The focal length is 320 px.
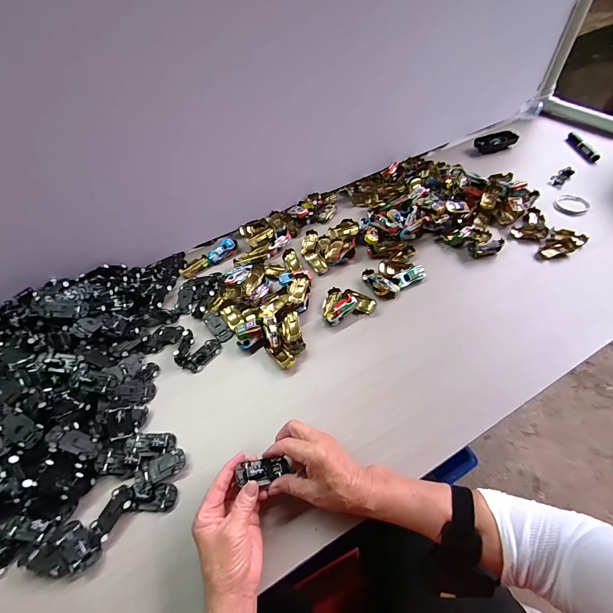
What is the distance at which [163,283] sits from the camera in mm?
632

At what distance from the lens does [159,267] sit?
25.95 inches

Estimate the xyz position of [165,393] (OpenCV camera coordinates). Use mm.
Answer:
(-224, 139, 500)

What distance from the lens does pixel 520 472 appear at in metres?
1.039

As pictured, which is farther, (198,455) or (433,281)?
(433,281)

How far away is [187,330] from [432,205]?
1.721 ft

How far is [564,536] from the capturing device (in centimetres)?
28.5

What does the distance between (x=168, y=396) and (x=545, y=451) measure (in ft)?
3.971

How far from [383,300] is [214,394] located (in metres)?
0.332

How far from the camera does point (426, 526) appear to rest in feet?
1.082

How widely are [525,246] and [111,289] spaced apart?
0.780 m

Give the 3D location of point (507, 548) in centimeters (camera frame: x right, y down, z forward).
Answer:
(19.5, 23.5, 30.6)

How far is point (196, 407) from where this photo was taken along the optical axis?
48.9cm

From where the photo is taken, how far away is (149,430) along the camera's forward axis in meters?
0.462

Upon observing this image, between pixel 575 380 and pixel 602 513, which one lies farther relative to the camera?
pixel 575 380

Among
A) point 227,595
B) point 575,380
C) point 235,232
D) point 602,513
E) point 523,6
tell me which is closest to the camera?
point 227,595

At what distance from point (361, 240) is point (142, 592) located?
621mm

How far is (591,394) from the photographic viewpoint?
1158mm

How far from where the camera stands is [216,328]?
1.826 ft

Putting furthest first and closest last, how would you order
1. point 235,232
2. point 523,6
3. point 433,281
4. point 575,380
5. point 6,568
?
point 575,380 → point 523,6 → point 235,232 → point 433,281 → point 6,568

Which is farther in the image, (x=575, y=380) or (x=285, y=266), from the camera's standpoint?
(x=575, y=380)

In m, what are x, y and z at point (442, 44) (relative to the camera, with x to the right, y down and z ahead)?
(0.397, -0.767, 0.923)

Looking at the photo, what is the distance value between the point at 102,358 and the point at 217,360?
0.595 ft
